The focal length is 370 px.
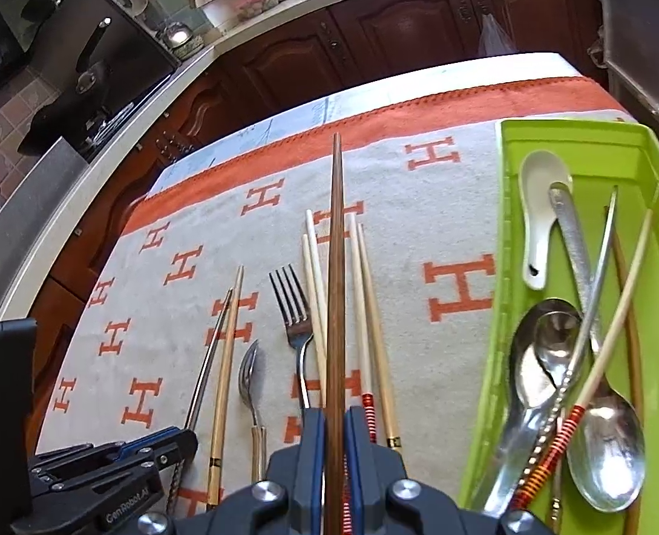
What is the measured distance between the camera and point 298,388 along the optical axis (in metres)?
0.217

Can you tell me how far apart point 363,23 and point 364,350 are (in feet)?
3.143

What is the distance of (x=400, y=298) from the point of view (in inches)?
8.97

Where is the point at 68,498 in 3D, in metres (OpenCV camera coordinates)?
(-0.114, 0.093, 0.105)

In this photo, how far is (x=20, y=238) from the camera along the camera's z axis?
0.448 m

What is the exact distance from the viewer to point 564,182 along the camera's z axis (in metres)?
0.216

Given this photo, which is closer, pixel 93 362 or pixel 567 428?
pixel 567 428

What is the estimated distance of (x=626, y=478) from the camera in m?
0.092

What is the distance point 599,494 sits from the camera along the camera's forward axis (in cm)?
9.4

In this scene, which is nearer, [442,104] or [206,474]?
[206,474]

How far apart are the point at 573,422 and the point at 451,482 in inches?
2.55

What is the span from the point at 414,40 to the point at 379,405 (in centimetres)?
99.4

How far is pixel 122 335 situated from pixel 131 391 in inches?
3.25

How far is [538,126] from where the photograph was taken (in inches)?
8.57

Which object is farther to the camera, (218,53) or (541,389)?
(218,53)

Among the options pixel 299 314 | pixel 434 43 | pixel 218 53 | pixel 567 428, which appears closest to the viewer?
pixel 567 428

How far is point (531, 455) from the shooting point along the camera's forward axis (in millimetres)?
124

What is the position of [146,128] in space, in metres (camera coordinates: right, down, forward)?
(-0.379, -0.306, 0.674)

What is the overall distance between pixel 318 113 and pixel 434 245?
309mm

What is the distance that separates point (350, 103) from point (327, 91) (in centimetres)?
65.3

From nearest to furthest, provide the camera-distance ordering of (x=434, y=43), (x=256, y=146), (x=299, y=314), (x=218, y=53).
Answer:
1. (x=299, y=314)
2. (x=256, y=146)
3. (x=434, y=43)
4. (x=218, y=53)

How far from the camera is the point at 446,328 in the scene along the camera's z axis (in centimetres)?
20.1

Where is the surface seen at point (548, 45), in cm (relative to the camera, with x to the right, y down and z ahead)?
(59.3, -64.9, 76.0)
